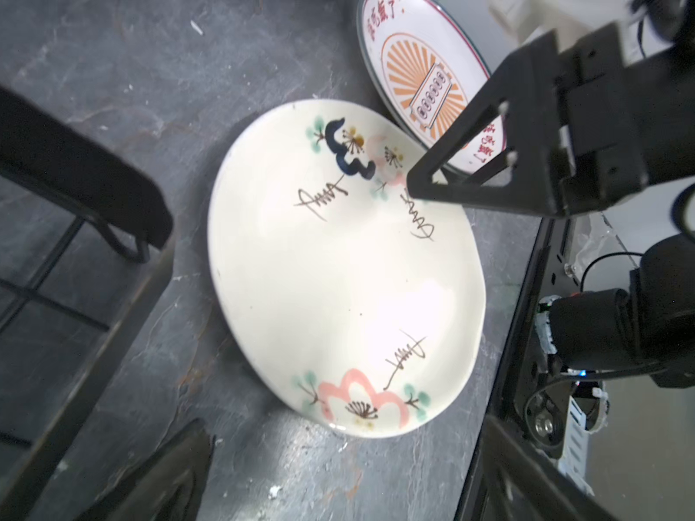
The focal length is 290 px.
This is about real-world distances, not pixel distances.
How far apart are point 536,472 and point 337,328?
11.7 centimetres

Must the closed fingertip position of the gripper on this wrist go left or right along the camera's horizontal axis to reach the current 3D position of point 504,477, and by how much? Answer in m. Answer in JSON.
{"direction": "right", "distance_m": 0.044}

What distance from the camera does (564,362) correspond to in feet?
0.84

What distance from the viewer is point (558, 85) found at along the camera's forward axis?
14.0 cm

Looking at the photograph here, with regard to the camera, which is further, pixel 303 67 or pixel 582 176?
pixel 303 67

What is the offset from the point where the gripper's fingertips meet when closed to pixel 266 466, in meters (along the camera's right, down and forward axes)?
(-0.039, 0.041, 0.043)

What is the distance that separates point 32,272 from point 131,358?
0.05 m

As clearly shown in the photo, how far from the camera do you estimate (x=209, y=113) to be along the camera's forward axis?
0.560ft

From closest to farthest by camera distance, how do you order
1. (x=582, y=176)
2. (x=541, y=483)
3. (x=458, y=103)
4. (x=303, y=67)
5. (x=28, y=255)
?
(x=541, y=483)
(x=28, y=255)
(x=582, y=176)
(x=303, y=67)
(x=458, y=103)

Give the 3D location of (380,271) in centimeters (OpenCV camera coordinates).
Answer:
(2.3, 0.7, 20.1)

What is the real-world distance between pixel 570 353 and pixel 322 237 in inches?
9.28

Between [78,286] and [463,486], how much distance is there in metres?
0.24

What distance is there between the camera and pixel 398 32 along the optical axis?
284 mm

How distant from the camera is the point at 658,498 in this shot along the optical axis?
31.7 cm

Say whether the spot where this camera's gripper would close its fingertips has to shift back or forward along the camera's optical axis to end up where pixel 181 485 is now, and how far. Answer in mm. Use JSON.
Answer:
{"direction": "back", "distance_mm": 20}

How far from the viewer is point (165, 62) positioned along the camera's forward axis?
6.50 inches

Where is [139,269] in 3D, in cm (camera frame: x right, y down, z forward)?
(-9.5, 0.4, 13.3)

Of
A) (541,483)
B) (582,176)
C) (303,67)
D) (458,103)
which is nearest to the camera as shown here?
(541,483)

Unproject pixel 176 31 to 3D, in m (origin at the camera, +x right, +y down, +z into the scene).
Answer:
(-0.102, -0.127, 0.174)

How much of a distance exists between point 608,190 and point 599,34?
2.62 inches

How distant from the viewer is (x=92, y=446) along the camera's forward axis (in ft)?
0.36

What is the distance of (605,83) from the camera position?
129 millimetres

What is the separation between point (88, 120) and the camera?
0.14 meters

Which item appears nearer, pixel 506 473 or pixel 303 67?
pixel 506 473

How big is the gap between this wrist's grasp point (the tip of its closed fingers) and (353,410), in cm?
6.6

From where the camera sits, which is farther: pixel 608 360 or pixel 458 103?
pixel 458 103

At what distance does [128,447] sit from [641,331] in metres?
0.33
